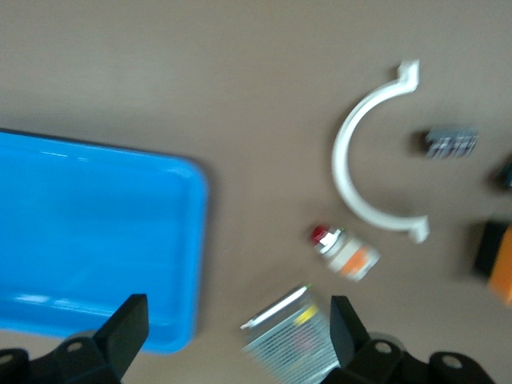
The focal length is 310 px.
side-to-side offset of the blue tray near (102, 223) from fingertips
Report lengths in centimeters. Reply in plain English.
19 cm to the left to line up with the blue tray.

How far is the blue tray in front of your fingers, counting only the gripper's forward direction in centimeters? Answer in a sentence.
That'd be 23 cm.

